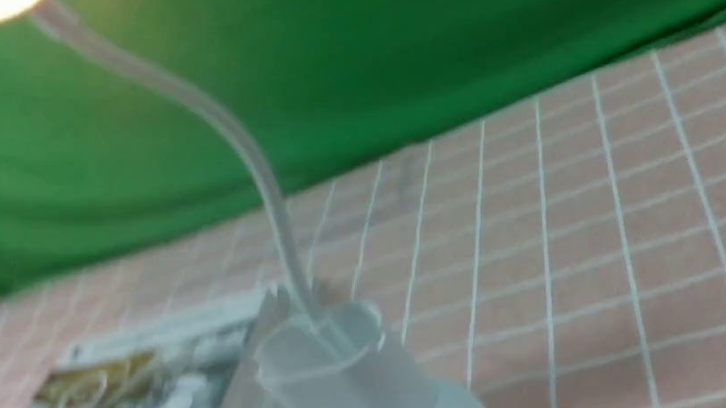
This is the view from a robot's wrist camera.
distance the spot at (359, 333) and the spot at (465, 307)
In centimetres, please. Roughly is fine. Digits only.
12
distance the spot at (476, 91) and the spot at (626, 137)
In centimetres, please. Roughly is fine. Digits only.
16
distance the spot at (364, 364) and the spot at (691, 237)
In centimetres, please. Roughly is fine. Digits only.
20
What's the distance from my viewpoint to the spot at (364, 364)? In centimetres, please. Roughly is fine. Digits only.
35
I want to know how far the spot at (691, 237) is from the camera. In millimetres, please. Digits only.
426
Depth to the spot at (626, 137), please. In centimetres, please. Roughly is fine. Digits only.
54
